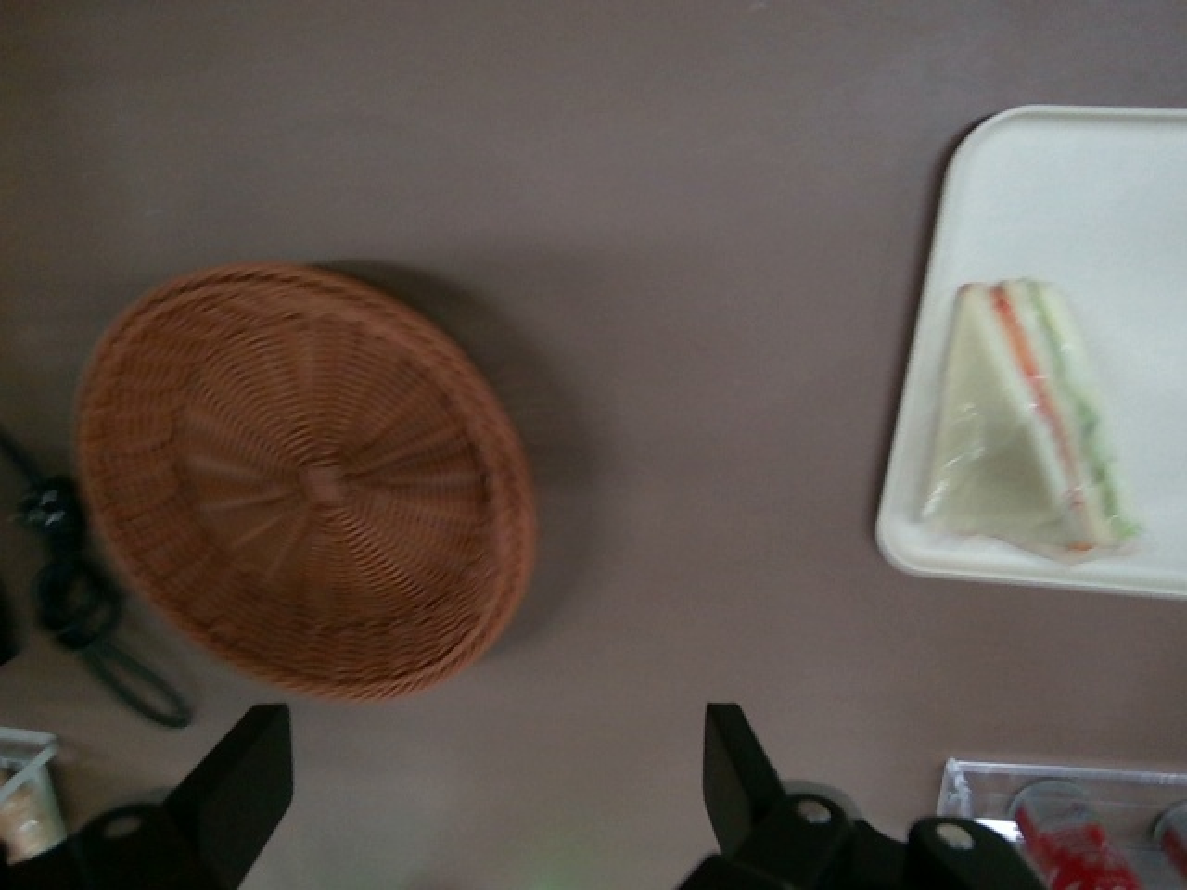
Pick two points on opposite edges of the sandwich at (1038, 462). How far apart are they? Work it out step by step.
Physical size ≈ 14.6 cm
Endpoints: (1025, 550), (1064, 305)
Size in the image = √((1064 - 1025)² + (550 - 305)²) = 248 px
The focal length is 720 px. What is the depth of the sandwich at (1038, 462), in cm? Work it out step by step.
Distance from the camera = focal length · physical size / size in the image = 720 · 14.6 / 248 = 42.4 cm
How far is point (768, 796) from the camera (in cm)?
11.3
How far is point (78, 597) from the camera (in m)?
0.550
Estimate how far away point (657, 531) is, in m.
0.475
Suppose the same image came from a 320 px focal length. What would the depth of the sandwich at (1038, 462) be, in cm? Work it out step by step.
Distance from the camera = focal length · physical size / size in the image = 320 · 14.6 / 248 = 18.8 cm
